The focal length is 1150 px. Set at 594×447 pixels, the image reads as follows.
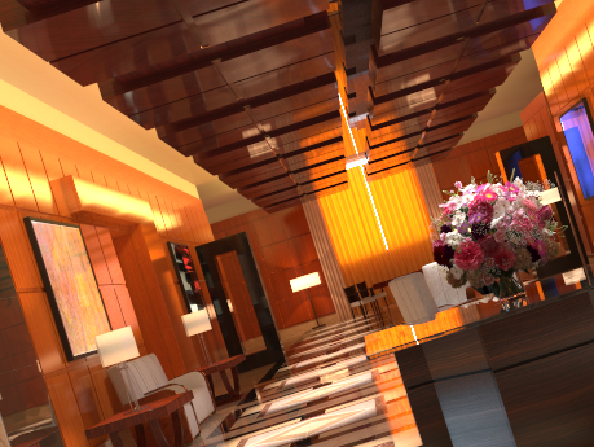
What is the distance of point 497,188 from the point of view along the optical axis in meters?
5.66

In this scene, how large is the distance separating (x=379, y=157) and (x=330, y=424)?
14976mm

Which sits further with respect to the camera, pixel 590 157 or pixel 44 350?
pixel 590 157

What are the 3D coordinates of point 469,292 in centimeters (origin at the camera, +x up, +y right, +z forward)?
(-76, 191, 1261)

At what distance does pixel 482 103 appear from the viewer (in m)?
19.9

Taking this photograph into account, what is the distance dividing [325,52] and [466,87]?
624cm

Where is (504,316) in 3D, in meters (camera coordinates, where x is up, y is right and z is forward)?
(-0.41, 0.91, 5.00)

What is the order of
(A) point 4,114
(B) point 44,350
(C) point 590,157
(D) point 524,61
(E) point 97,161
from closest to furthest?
1. (B) point 44,350
2. (A) point 4,114
3. (E) point 97,161
4. (C) point 590,157
5. (D) point 524,61

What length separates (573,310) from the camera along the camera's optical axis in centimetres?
513

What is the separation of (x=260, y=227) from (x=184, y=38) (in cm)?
2388

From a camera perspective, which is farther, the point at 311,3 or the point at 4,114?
the point at 4,114

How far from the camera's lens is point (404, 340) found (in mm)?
5246

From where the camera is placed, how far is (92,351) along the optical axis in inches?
468

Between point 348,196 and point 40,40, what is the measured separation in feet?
82.1

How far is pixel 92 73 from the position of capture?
937cm

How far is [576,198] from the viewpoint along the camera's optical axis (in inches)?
907

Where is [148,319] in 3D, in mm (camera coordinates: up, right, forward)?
(-1377, -2127, 16495)

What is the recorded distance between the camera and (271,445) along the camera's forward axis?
917 centimetres

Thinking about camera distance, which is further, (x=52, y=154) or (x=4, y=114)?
(x=52, y=154)

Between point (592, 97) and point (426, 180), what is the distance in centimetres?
1616

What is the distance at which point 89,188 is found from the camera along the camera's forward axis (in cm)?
1395

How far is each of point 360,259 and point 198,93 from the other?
21.4m

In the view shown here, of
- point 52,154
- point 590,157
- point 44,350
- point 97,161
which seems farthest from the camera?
point 590,157
